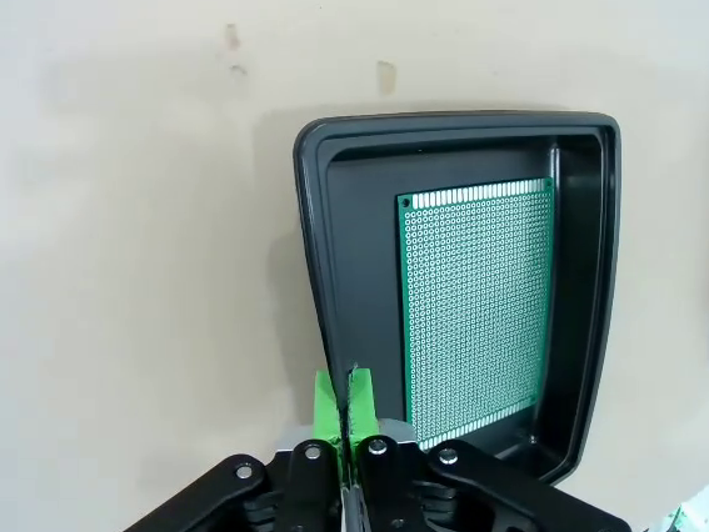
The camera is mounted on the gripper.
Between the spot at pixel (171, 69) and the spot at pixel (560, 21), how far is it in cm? 16.6 cm.
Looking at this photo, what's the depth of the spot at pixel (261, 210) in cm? 16.3 cm.
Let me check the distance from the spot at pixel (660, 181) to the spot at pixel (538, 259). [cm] 10.1 cm.
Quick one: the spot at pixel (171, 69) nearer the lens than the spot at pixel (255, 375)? Yes.
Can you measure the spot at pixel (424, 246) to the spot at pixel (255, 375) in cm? 8.6 cm.
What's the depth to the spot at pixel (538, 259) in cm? 18.6 cm.
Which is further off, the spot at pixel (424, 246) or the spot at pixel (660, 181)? The spot at pixel (660, 181).
